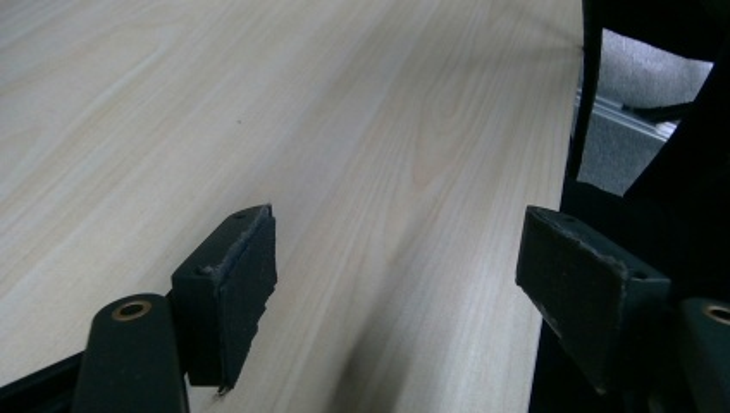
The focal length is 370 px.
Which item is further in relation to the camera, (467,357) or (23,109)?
(23,109)

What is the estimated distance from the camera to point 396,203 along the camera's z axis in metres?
0.173

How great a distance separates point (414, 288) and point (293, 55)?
14.7 centimetres

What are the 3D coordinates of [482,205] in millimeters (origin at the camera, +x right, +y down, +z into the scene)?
(58, 0, 180)

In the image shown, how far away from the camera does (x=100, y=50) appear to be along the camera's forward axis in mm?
195

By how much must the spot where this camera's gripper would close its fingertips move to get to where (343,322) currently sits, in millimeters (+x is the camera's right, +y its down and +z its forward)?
(-18, 38, 30)

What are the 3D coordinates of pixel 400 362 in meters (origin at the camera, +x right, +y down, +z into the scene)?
(0.014, 0.058, 0.138)

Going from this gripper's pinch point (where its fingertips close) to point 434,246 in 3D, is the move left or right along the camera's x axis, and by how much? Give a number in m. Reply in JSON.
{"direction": "right", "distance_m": 0.021}

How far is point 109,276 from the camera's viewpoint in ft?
0.455

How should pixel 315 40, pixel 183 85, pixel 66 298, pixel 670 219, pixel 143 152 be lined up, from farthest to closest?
pixel 670 219 → pixel 315 40 → pixel 183 85 → pixel 143 152 → pixel 66 298

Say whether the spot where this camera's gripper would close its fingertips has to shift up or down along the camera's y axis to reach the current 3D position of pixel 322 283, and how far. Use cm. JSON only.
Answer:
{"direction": "down", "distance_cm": 2.4}

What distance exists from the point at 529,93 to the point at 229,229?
20.7 centimetres

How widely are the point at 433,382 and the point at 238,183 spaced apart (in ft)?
0.377

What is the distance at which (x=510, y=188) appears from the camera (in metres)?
0.188

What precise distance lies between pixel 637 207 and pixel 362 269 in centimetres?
26.6

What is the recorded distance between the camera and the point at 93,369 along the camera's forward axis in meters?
0.053

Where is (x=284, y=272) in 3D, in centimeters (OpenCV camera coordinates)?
(-3.1, 2.7, 14.9)

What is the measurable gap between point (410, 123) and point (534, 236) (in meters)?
0.120

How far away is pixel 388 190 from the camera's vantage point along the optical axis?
176mm

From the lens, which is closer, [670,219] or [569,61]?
[569,61]

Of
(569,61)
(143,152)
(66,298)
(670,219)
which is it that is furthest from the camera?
(670,219)

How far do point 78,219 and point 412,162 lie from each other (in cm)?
14.6

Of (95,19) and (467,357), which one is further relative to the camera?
(95,19)

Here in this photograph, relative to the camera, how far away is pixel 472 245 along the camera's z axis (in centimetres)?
16.8

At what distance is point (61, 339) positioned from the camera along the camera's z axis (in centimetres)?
12.6

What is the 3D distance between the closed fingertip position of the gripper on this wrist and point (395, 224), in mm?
55

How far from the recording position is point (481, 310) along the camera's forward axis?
153 mm
